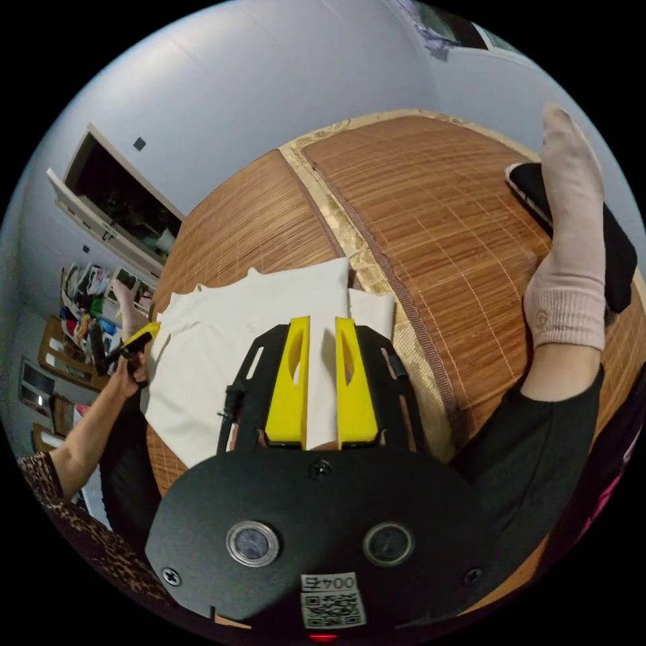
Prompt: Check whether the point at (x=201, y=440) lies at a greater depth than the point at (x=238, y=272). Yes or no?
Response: no

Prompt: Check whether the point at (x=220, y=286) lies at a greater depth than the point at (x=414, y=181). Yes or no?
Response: yes

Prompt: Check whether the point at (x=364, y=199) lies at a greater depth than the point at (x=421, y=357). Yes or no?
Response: yes

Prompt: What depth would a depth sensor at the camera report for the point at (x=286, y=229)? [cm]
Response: Approximately 44.3 cm.

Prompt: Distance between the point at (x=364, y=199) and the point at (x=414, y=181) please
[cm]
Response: Approximately 14.3 cm.

